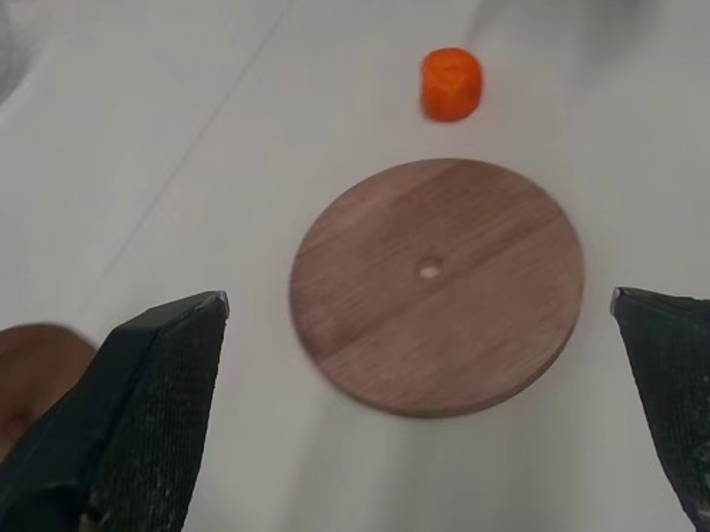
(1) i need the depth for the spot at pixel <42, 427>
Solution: The depth is 6.3 centimetres.
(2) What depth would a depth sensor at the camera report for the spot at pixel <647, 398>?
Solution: It's about 9.0 centimetres away.
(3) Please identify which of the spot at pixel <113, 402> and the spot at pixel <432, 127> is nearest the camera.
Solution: Going with the spot at pixel <113, 402>.
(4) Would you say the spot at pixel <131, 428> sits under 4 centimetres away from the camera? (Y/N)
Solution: N
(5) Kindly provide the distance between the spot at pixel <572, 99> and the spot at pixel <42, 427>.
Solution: The distance is about 33.5 centimetres.
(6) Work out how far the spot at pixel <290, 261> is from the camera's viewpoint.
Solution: The depth is 31.7 centimetres.
